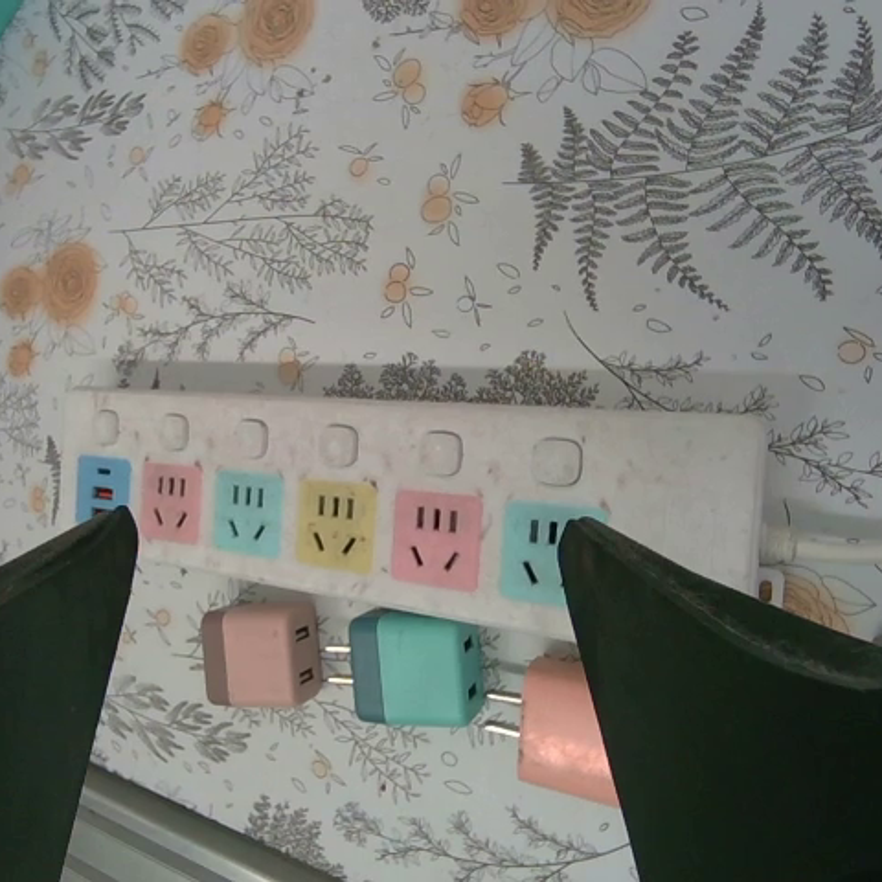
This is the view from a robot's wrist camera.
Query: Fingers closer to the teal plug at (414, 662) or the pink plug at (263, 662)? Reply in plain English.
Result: Considering the pink plug at (263, 662) and the teal plug at (414, 662), the one nearest the gripper tips turns out to be the teal plug.
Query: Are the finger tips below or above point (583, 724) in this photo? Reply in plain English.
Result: In the photo, the finger tips are above point (583, 724).
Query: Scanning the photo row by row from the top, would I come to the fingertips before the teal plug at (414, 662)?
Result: Yes.
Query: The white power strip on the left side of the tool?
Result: no
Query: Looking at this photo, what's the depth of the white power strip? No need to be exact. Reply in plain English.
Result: The distance between the lens and the white power strip is 26 cm.
